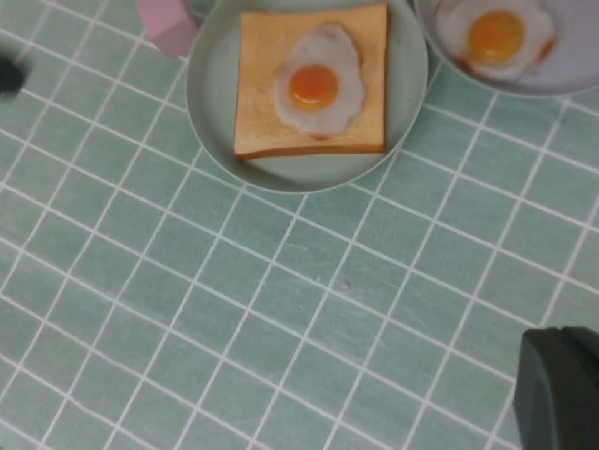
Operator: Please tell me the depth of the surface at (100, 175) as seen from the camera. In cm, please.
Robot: About 49.3 centimetres
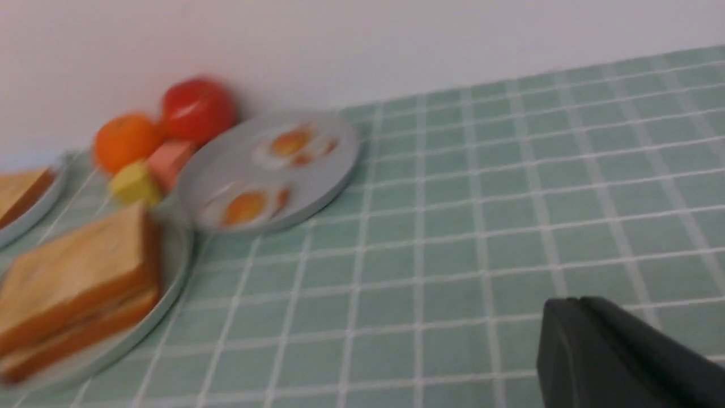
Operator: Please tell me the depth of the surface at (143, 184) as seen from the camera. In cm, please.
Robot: About 51.6 centimetres
